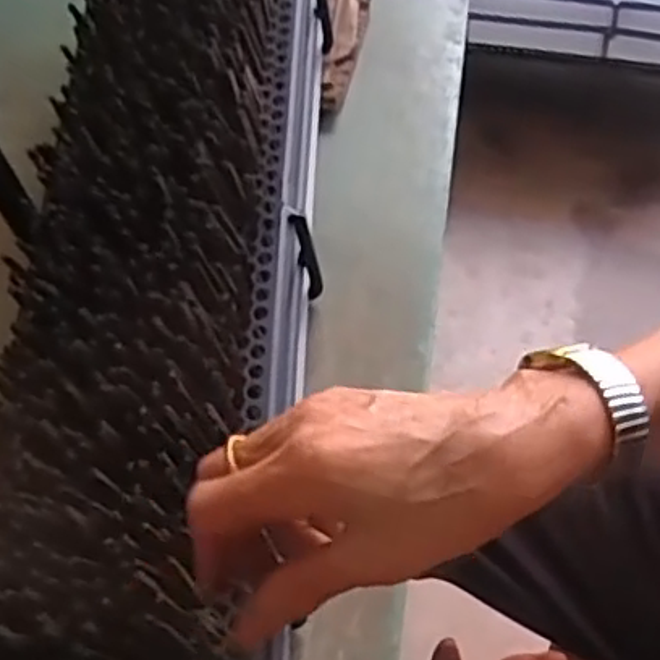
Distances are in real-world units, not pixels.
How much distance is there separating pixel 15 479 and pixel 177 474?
0.070 metres

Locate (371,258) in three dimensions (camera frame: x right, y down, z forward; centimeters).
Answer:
(2.9, -4.6, 61.5)

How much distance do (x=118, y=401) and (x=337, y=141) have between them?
0.325 metres

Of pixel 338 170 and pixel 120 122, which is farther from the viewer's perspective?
pixel 338 170

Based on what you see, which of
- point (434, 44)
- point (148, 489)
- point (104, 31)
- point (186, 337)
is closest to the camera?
point (148, 489)

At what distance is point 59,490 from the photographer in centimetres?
40.0

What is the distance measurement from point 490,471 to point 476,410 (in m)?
0.024

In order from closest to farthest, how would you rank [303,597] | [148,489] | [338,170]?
[303,597] < [148,489] < [338,170]

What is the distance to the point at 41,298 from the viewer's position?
1.515 feet

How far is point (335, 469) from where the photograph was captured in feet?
0.971

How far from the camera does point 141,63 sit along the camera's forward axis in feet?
1.802

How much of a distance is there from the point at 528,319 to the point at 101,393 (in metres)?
0.994

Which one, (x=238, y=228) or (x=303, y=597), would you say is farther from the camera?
(x=238, y=228)

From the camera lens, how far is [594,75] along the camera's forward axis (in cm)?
148.1

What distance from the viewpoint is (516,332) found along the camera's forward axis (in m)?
1.326

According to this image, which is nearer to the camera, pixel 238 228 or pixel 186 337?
pixel 186 337

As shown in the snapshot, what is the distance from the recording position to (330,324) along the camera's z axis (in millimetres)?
587

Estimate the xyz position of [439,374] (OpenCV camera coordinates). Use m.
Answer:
(0.158, 0.065, 1.293)

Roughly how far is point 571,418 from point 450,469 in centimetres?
5.0

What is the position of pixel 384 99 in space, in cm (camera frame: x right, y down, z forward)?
(4.2, -16.8, 70.8)

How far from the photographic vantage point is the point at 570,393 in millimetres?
319

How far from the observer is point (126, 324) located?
1.458 feet

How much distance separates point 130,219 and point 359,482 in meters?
0.237
